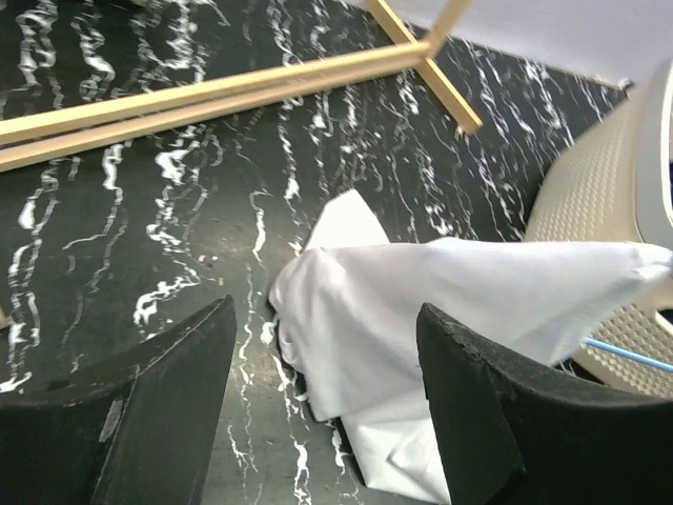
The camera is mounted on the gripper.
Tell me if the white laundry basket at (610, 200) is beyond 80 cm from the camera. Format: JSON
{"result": false}

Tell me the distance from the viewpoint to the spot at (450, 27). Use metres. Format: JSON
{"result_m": 0.557}

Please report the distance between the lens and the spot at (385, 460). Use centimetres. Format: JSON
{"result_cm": 34.4}

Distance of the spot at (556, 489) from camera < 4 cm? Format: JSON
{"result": false}

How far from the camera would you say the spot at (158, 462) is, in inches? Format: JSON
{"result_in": 3.3}

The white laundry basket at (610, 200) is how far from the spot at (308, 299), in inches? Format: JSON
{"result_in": 12.2}

